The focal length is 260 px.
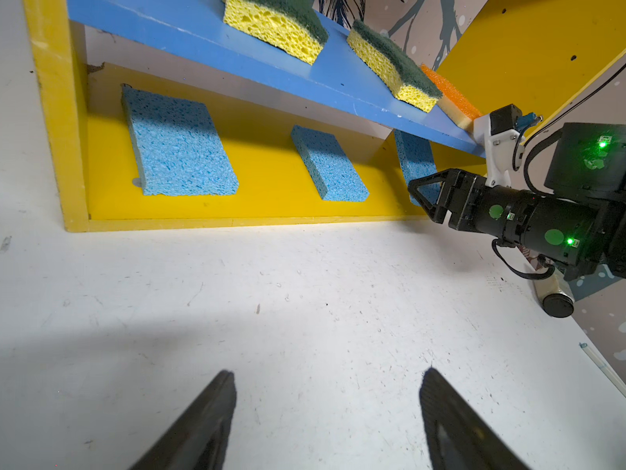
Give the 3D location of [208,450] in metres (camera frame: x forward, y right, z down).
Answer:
(0.081, -0.031, 0.059)

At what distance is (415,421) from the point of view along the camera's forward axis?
22.8cm

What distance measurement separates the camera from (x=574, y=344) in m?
0.464

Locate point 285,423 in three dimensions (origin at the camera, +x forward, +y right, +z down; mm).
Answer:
(183, -18, 119)

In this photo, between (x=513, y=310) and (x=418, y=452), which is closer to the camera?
(x=418, y=452)

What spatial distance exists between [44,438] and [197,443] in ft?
0.401

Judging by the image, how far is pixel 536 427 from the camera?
0.962ft

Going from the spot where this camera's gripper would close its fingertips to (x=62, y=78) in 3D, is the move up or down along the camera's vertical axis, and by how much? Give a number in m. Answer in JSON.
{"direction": "up", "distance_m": 0.114}

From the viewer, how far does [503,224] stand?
0.949 feet

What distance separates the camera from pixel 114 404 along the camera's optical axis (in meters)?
0.151

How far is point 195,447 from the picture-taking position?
7.0 cm

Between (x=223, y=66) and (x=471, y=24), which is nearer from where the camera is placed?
(x=223, y=66)

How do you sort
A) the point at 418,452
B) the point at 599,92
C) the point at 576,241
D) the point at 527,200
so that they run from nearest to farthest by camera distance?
the point at 418,452 < the point at 576,241 < the point at 527,200 < the point at 599,92

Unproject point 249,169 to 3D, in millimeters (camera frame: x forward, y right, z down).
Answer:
(297, -70, -69)

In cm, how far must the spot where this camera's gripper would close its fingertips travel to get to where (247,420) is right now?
11.0

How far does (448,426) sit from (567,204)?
0.289 meters

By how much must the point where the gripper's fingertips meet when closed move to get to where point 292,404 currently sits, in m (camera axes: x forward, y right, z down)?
(0.096, -0.018, 0.063)

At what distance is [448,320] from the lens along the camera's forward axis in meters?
0.330

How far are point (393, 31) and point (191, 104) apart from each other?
1.564ft

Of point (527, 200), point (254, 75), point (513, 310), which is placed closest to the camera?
point (254, 75)

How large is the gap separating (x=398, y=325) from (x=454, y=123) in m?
0.250

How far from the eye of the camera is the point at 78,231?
7.51 inches

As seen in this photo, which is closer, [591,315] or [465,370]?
[465,370]

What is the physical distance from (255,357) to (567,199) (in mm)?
328

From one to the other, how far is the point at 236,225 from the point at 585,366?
615mm

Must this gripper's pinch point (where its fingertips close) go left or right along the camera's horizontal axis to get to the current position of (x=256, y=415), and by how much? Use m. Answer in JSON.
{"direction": "left", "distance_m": 0.041}

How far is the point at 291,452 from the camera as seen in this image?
0.574 feet
